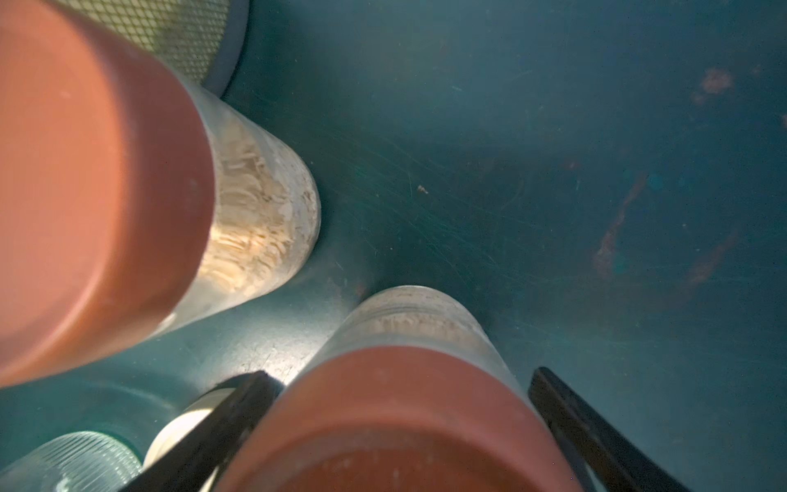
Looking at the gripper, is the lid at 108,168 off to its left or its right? left
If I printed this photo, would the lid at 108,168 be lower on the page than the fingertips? no
